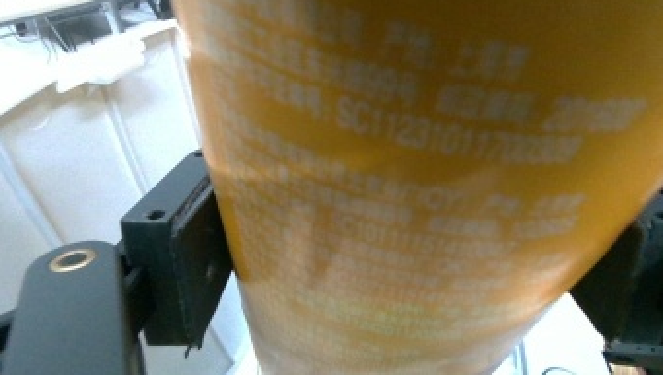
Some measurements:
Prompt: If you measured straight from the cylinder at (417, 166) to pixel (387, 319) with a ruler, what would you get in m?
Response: Around 0.032 m, point to point.

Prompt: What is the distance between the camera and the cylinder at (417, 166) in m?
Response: 0.049 m or so.

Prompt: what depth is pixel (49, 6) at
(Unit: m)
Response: Depth: 1.249 m.

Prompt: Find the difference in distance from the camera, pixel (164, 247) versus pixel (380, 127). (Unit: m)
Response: 0.028 m more distance.

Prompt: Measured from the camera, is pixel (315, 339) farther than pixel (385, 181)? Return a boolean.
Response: true

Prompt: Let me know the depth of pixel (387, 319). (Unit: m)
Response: Depth: 0.069 m.

